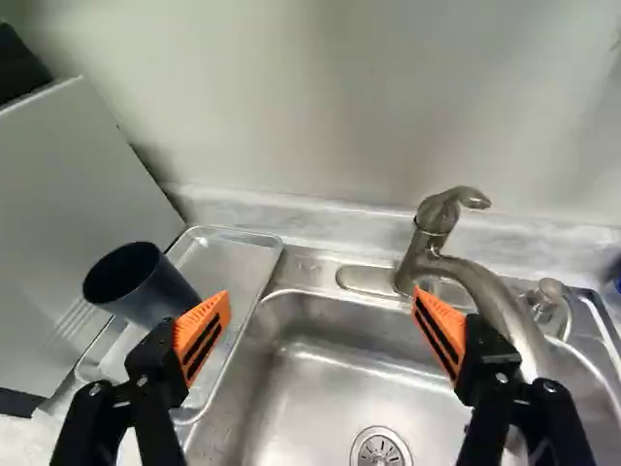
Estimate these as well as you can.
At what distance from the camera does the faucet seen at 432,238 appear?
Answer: 29.2 cm.
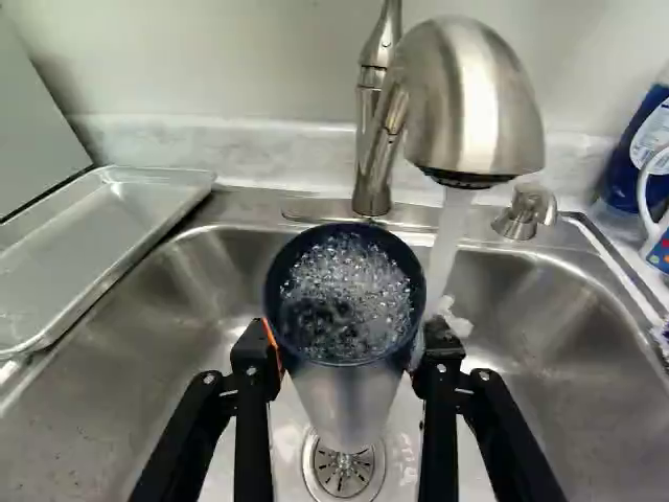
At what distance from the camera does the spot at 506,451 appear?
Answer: 8.9 cm.
